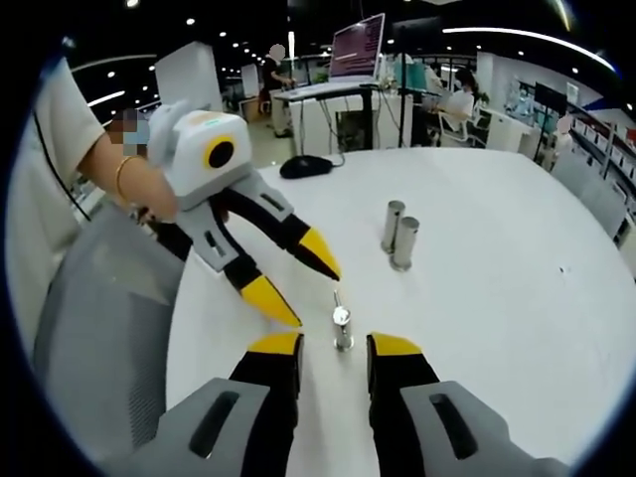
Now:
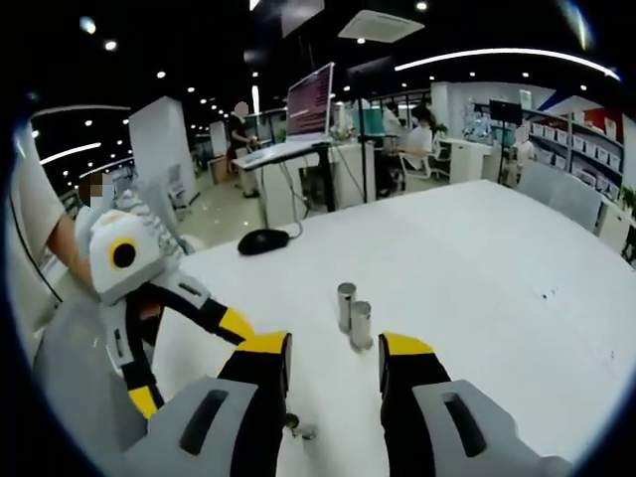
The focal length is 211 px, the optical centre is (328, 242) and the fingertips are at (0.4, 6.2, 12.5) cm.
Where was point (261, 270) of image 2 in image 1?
[304, 193]
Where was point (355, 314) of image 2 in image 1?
[403, 229]
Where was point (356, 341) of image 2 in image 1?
[396, 260]
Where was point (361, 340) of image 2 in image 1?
[401, 260]
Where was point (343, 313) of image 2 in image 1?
[388, 230]
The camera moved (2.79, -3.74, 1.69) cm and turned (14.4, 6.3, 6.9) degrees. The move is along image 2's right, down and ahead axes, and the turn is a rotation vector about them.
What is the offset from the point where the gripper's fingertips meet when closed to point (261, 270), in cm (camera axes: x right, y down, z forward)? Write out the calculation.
In image 1: (304, 193)
Lens distortion: too large to triangulate
Depth by eye ~ 35.8 cm
Right of the camera ~ -11.8 cm
Down from the camera ~ 5.0 cm
From the fingertips = (right, down, depth) - fingertips = (-11.8, 5.0, 35.8) - (0.4, 6.2, 12.5) = (-12.2, -1.2, 23.3) cm
Would the fingertips close on that exact spot? no
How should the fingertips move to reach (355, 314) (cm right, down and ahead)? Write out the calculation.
In image 1: (403, 229)
Lens distortion: too large to triangulate
Depth by eye ~ 18.2 cm
Right of the camera ~ 2.5 cm
Down from the camera ~ 6.5 cm
From the fingertips = (right, down, depth) - fingertips = (2.5, 6.5, 18.2) - (0.4, 6.2, 12.5) = (2.1, 0.3, 5.7) cm
Would the fingertips close on that exact spot? no
